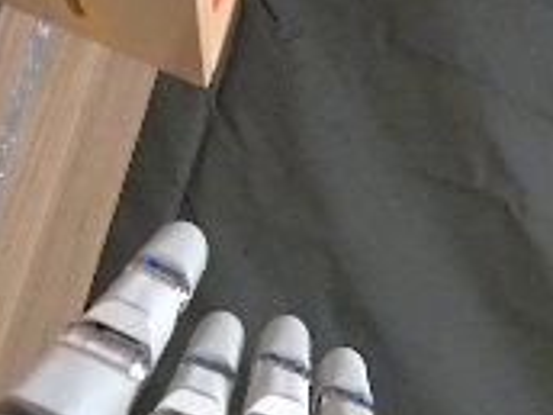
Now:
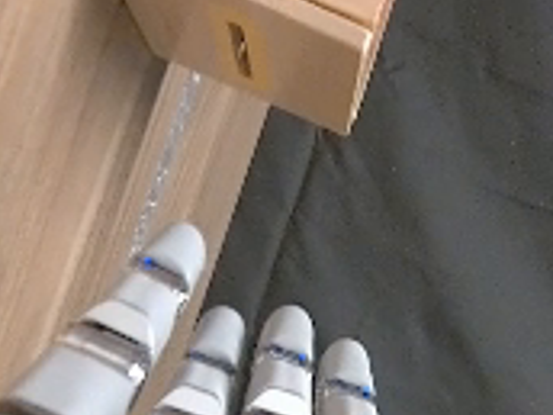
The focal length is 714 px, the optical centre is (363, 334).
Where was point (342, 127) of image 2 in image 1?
[201, 77]
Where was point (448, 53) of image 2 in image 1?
[347, 21]
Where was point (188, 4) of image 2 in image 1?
out of view
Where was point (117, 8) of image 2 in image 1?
out of view
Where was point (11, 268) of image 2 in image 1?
out of view
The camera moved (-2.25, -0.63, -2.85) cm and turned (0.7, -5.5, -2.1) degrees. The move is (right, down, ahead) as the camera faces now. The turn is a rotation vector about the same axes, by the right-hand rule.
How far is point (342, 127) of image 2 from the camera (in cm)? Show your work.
Same point in image 1: (201, 77)
Lens distortion: small, but non-square pixels can throw off triangulation
Estimated depth ≈ 29.1 cm
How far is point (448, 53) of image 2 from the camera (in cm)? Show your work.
Same point in image 1: (347, 21)
Lens distortion: small, but non-square pixels can throw off triangulation
Estimated depth ≈ 66.4 cm
